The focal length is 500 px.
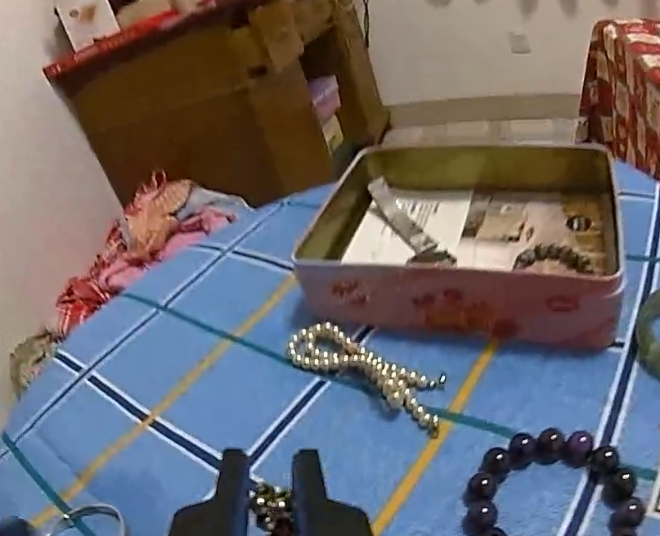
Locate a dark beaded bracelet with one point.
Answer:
[275,524]

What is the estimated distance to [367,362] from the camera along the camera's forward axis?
0.270m

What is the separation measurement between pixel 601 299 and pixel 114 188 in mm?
1470

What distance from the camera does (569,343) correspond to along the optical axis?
0.823ft

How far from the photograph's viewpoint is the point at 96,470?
250 mm

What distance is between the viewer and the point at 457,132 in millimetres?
2087

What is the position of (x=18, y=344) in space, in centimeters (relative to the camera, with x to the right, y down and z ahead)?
(-78.8, 17.5, 108.9)

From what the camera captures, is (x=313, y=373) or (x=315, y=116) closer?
(x=313, y=373)

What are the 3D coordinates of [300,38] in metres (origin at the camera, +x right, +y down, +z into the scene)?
(-0.066, -0.666, 1.347)

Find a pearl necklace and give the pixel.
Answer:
(369,373)

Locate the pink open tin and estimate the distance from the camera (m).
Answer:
(451, 295), 0.270 m

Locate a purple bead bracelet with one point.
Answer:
(553, 512)

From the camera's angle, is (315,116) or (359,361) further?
(315,116)

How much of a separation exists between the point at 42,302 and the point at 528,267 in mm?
1239

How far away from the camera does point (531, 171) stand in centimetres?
35.9

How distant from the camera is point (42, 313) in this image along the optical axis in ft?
3.854

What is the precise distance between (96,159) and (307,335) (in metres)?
1.323

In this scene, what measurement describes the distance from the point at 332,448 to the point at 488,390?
0.086 metres

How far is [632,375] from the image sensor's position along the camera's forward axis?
0.223 m

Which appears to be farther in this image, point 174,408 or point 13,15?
point 13,15

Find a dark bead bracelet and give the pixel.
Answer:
(559,254)

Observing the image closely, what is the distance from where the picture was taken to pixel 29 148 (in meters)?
1.141
